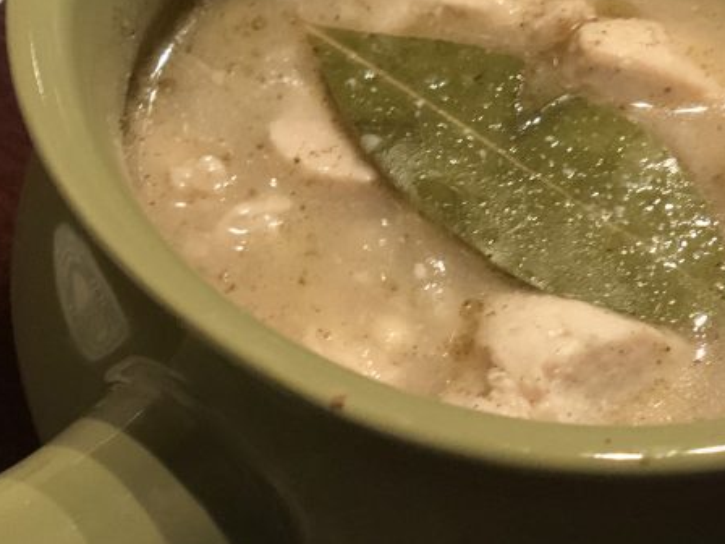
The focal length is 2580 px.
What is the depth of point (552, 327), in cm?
28.8
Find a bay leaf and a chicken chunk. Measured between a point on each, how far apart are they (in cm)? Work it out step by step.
Bay leaf: pixel (533, 177), depth ≈ 30.4 cm
Chicken chunk: pixel (567, 357), depth ≈ 28.4 cm
Offset in the image plane ≈ 2.1 cm
Depth offset = 30.4 - 28.4 = 2.0 cm
Straight-line distance = √(offset in the image plane² + depth offset²) = √(2.1² + 2.0²) = 2.9 cm
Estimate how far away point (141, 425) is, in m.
0.26
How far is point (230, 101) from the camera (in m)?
0.32
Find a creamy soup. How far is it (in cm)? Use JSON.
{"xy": [622, 38], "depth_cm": 31.8}
